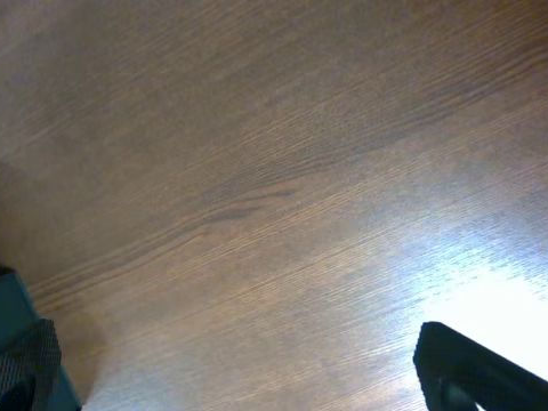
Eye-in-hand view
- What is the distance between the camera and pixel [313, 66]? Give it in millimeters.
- Approximately 368 mm.
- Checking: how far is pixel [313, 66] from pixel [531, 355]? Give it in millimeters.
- Approximately 355 mm.
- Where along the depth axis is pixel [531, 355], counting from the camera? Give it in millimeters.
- Approximately 388 mm.
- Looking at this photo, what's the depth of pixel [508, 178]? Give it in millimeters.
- Approximately 372 mm.
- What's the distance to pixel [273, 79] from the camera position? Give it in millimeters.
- Approximately 370 mm.
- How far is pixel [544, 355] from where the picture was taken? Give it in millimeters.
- Approximately 388 mm.
